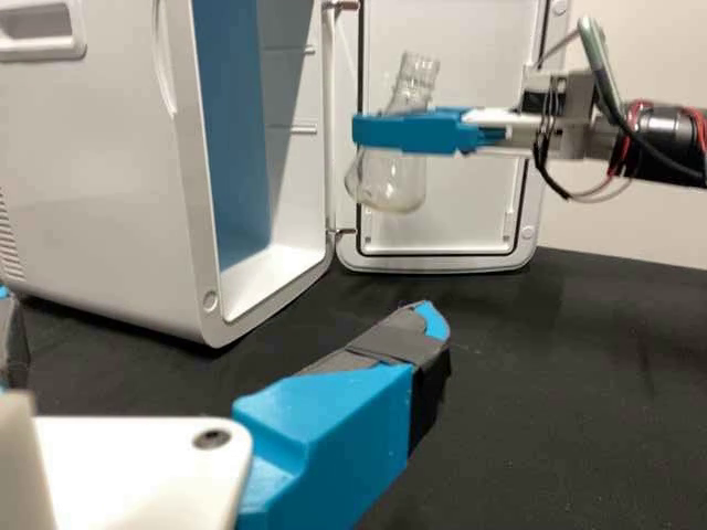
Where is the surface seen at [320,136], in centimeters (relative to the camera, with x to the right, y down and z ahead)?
(-3.5, -15.1, 57.3)

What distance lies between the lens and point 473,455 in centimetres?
33.8

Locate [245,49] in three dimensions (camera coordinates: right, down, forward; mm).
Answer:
(-119, -246, 564)

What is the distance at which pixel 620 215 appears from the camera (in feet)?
2.240

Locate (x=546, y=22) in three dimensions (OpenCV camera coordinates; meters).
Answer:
(0.212, -0.265, 0.543)

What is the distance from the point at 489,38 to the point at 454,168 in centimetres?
14.4

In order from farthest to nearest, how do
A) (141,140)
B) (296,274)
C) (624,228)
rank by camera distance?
(624,228), (296,274), (141,140)

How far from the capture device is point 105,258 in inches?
17.47

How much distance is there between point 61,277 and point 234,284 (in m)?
0.161

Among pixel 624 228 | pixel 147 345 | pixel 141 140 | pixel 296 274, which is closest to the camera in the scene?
pixel 141 140

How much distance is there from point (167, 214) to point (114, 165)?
0.195 feet

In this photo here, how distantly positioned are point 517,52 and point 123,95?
0.415 metres

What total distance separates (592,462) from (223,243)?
16.68 inches

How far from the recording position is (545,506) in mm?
300

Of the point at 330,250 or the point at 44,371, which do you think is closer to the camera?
the point at 44,371

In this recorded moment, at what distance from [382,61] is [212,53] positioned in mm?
195

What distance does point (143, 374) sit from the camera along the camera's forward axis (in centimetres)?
42.3

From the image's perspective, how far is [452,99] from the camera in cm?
57.2

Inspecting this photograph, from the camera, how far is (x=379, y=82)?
1.843 ft

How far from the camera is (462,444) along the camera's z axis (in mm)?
348

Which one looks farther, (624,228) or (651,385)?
(624,228)

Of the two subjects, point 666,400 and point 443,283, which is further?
point 443,283

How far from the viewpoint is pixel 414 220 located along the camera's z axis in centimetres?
61.9
